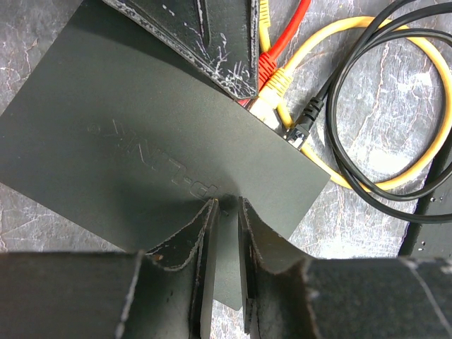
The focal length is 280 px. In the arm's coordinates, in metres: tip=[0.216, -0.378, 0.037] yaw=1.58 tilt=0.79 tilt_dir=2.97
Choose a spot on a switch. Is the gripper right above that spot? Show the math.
Switch: at (141, 106)
Going straight down, the gripper lands at: (222, 199)
Error right in the image ≈ -0.045 m
Error up in the image ≈ 0.053 m
Image right, in the arm's axes = (cos(yaw), sin(yaw)) = (cos(1.58), sin(1.58)) = (-0.009, 1.000)
Image up, in the arm's axes = (-sin(yaw), cos(yaw)) = (-1.000, -0.009)
Move = error right · image right + error up · image up = -0.045 · (-0.009, 1.000) + 0.053 · (-1.000, -0.009) = (-0.053, -0.045) m
Goal = tip + move = (0.216, -0.378) + (-0.053, -0.045) = (0.163, -0.423) m
Length of the move = √((-0.053)² + (-0.045)²) = 0.070 m
Lined up (within 0.02 m)? 0.070 ≥ 0.02, so no
